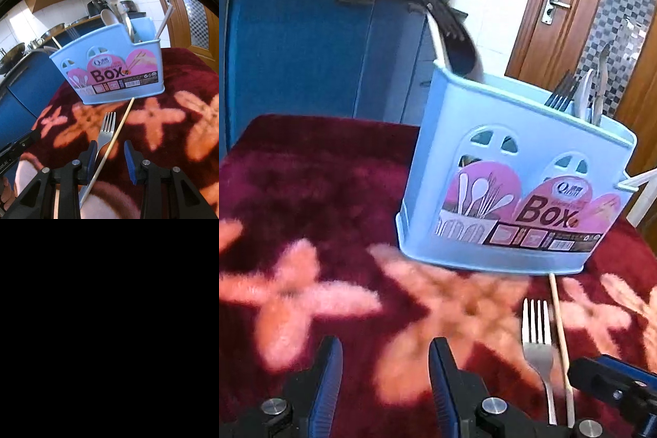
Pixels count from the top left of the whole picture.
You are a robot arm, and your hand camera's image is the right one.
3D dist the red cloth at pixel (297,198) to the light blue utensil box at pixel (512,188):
179 millimeters
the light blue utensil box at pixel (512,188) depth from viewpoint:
213 millimeters
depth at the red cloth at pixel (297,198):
263 millimeters
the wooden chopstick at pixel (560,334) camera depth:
215 millimeters
